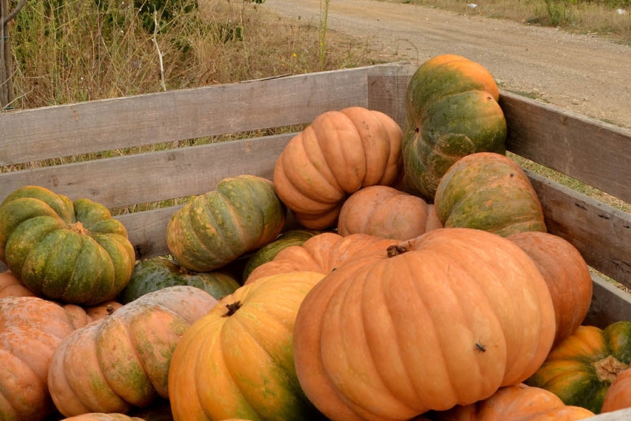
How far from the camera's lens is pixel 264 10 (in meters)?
11.8

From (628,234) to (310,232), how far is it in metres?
1.44

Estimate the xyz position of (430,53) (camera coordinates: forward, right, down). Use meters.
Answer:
(10.54, 1.59, -2.18)

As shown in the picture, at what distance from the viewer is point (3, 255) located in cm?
302

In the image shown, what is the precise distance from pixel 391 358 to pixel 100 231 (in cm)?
184

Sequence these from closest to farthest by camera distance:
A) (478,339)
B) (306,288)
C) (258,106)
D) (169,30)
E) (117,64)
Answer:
(478,339) → (306,288) → (258,106) → (117,64) → (169,30)

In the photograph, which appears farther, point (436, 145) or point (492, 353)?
point (436, 145)

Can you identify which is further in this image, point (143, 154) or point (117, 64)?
point (117, 64)

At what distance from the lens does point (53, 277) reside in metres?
2.91

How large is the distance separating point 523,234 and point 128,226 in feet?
5.94

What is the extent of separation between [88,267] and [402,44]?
920cm

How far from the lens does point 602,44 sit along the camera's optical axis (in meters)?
11.6

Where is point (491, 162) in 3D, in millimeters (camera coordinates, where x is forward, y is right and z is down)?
(2882, 666, -180)

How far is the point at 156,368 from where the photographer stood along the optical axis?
236 centimetres

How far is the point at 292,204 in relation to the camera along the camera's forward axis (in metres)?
3.47

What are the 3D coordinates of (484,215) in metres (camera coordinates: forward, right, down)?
(2.76, 0.61, 0.02)

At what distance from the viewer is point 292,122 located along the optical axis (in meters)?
3.78

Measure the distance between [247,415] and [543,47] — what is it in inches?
419

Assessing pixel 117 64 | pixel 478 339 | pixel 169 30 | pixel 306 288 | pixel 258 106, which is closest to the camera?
pixel 478 339

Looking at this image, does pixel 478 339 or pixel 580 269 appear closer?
pixel 478 339

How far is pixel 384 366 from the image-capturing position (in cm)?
169

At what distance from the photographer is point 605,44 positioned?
11.6 m

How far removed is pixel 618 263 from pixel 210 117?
1.91 m
